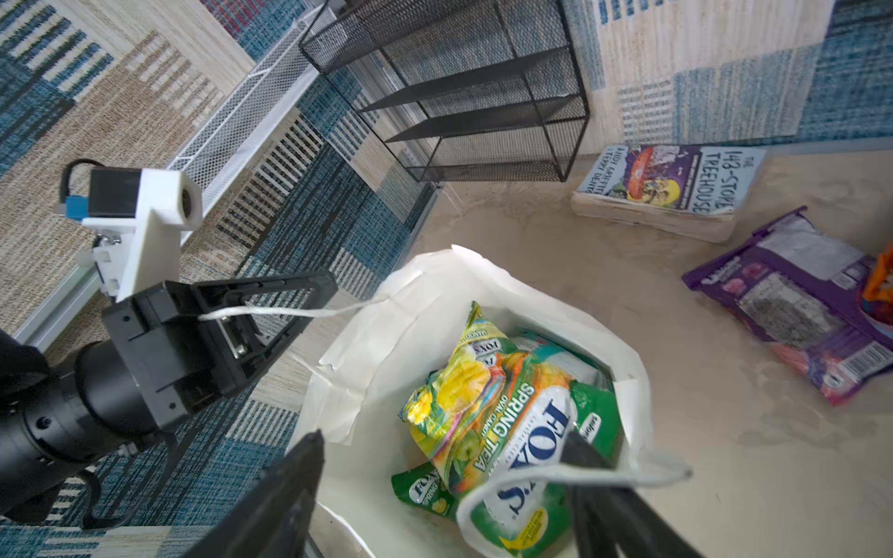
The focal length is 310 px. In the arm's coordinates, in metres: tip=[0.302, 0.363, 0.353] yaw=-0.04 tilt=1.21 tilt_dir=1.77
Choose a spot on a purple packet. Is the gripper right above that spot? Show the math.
Purple packet: pixel (789, 282)
Where the gripper would land: (610, 515)
Offset right in the picture ≈ 0.223 m
Offset up in the picture ≈ 0.165 m
Picture right, in the arm's axes = (cos(yaw), sin(yaw)) = (cos(-0.04), sin(-0.04)) = (0.999, -0.040)
Picture up, in the arm's axes = (-sin(yaw), cos(yaw)) = (0.040, 0.999)
Move = offset right * picture right + offset up * picture up = 0.223 * (0.999, -0.040) + 0.165 * (0.040, 0.999) = (0.229, 0.156) m
New position = tip + move = (0.302, 0.363) + (0.229, 0.156) = (0.531, 0.519) m
Distance to move = sqrt(0.229^2 + 0.156^2) = 0.277 m
Lined up (within 0.02 m)? 0.277 >= 0.02, so no
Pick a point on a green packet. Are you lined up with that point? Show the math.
Green packet: pixel (416, 485)
Where the gripper would land: (610, 515)
Offset right in the picture ≈ -0.144 m
Offset up in the picture ≈ 0.021 m
Picture right, in the arm's axes = (cos(yaw), sin(yaw)) = (cos(-0.04), sin(-0.04)) = (0.999, -0.040)
Picture up, in the arm's axes = (-sin(yaw), cos(yaw)) = (0.040, 0.999)
Move = offset right * picture right + offset up * picture up = -0.144 * (0.999, -0.040) + 0.021 * (0.040, 0.999) = (-0.143, 0.027) m
New position = tip + move = (0.302, 0.363) + (-0.143, 0.027) = (0.159, 0.390) m
Distance to move = sqrt((-0.143)^2 + 0.027^2) = 0.146 m
Lined up (within 0.02 m)? 0.146 >= 0.02, so no
